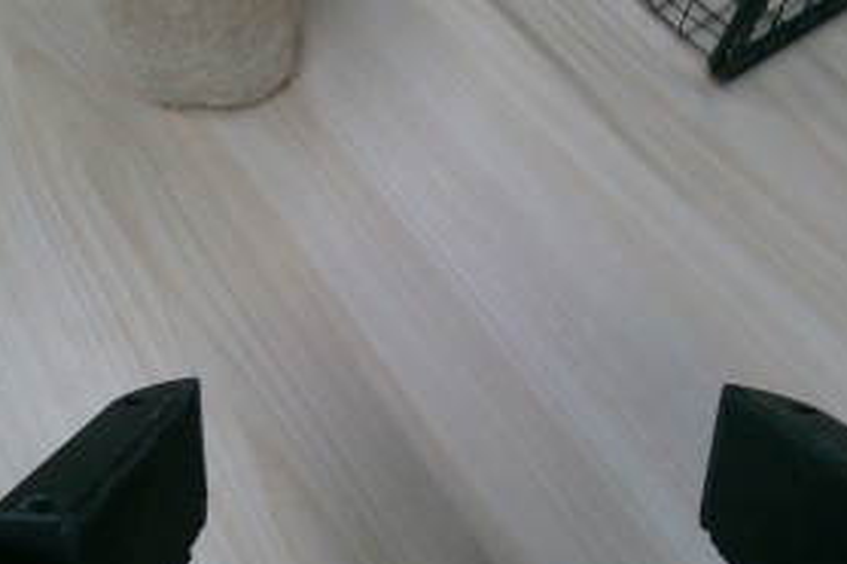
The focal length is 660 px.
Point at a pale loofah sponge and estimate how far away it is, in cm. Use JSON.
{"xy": [208, 50], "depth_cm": 18.8}
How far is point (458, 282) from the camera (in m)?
0.185
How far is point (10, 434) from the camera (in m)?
0.178
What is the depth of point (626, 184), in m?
0.192
